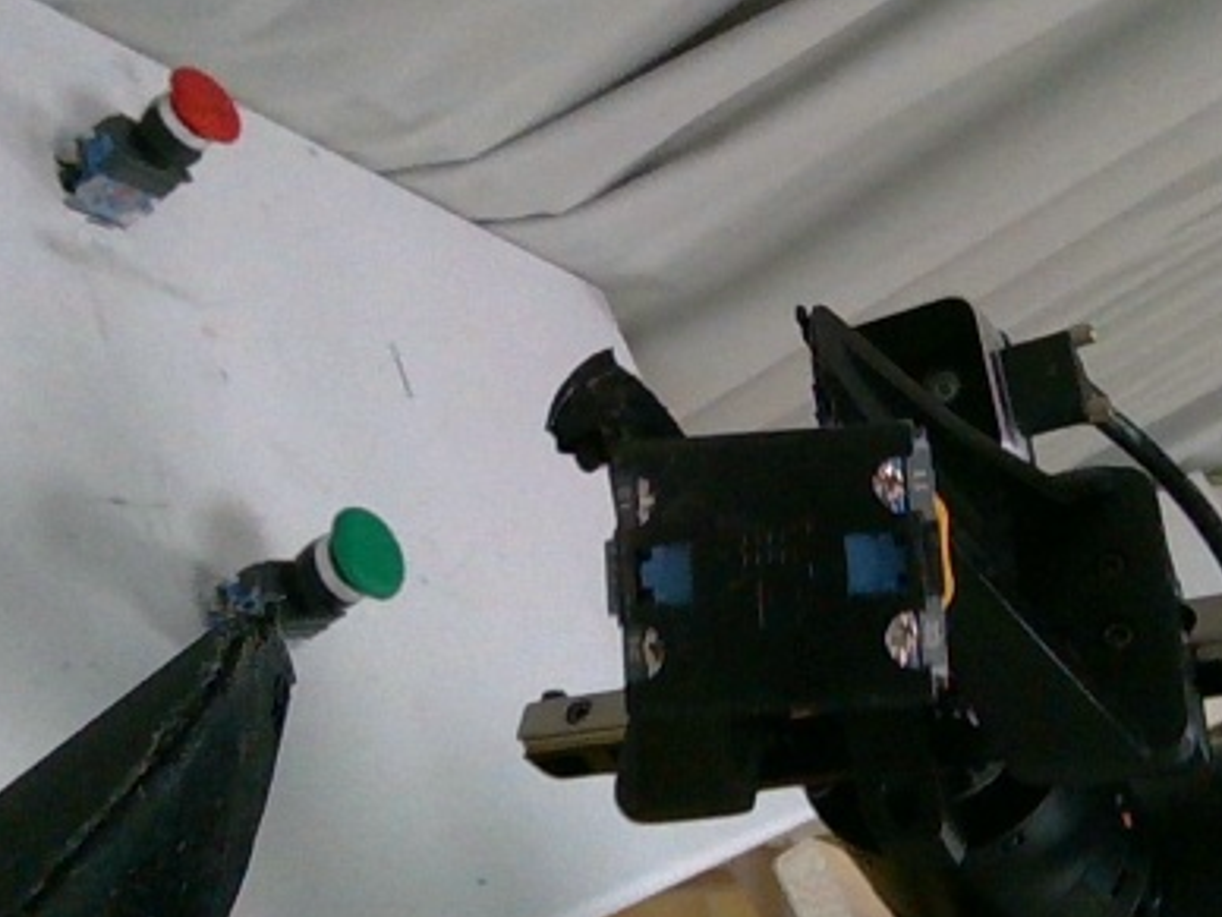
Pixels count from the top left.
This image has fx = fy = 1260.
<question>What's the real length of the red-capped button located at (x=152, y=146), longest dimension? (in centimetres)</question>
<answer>8.1</answer>
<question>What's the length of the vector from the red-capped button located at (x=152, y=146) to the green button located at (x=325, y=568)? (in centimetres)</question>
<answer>20.4</answer>
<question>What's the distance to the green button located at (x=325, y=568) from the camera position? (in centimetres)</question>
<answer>47.0</answer>
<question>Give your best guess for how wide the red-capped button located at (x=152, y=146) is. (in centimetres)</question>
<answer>3.8</answer>
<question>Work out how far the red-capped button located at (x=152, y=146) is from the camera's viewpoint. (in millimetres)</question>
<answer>535</answer>
